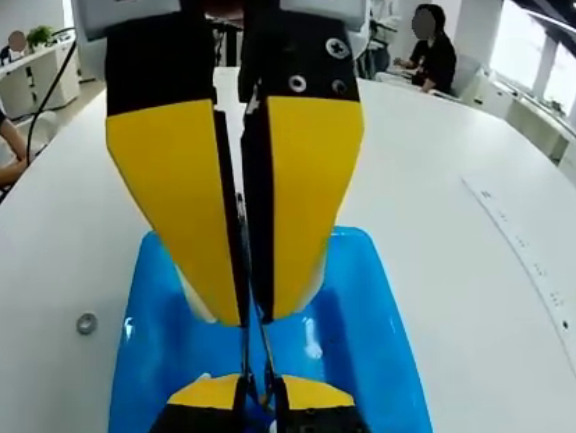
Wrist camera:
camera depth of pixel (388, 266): 8.5 in
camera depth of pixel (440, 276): 8.4 in
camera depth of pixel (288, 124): 2.1 in
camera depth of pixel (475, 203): 12.2 in
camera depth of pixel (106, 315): 5.9 in
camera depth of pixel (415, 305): 7.5 in
